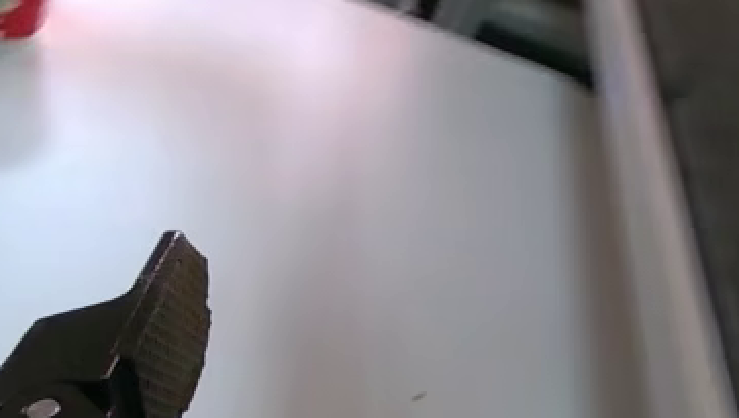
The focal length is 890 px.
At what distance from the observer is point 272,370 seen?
543 millimetres

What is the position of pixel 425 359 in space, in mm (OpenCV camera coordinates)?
(37, 98, 579)

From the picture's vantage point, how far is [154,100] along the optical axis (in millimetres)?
687

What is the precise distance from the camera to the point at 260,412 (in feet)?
1.696

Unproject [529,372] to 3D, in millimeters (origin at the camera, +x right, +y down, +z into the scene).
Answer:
(108, 110, 594)

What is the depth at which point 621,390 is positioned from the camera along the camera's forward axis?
1.981ft

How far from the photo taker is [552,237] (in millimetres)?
696

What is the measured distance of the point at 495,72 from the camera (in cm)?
84.8

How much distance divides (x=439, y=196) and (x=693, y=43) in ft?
0.742

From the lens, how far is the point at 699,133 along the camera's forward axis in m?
0.478

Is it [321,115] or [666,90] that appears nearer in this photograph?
[666,90]

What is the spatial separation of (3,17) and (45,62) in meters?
0.044

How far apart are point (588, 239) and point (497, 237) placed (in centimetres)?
8.4

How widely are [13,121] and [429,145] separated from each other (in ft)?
1.030

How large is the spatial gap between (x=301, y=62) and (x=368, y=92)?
0.210 feet

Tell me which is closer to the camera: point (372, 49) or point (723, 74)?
point (723, 74)

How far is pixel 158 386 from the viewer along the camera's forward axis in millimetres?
124

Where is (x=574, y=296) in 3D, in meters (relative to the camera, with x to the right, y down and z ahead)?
(0.153, 0.065, 0.655)

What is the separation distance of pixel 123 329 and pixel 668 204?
13.94 inches

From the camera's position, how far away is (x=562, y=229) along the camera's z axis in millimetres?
707
